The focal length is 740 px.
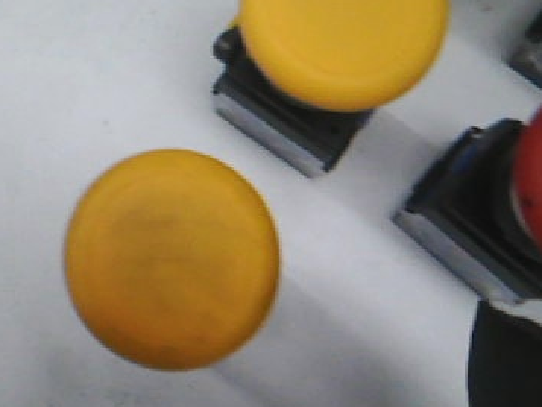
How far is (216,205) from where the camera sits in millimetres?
128

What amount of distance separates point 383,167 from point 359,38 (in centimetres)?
7.9

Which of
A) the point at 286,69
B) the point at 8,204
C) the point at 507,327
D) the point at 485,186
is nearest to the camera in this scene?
the point at 507,327

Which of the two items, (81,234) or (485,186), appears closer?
(81,234)

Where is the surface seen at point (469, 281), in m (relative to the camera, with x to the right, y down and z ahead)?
(0.052, 0.021, 0.203)

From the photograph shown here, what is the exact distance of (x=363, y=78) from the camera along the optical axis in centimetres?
13.5

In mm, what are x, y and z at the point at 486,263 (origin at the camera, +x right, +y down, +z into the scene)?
(50, 14, 181)

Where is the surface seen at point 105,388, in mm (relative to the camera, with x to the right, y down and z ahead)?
(-43, 49, 194)

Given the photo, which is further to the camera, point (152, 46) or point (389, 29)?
point (152, 46)

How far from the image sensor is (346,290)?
0.204 metres

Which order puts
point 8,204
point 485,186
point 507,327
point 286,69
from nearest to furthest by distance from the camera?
point 507,327 → point 286,69 → point 485,186 → point 8,204

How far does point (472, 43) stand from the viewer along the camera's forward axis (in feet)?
0.715

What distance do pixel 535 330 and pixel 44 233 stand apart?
0.134 m

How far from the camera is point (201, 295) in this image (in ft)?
0.413

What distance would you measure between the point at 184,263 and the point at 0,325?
0.090 meters

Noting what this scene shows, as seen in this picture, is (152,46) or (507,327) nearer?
(507,327)

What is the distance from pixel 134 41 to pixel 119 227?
0.096m

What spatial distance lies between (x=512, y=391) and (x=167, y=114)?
0.127 metres

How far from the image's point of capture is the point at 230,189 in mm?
129

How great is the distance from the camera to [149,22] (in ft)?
0.684

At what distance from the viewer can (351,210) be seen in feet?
0.680

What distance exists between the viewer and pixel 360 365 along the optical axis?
0.202 m

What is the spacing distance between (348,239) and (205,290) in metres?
0.086
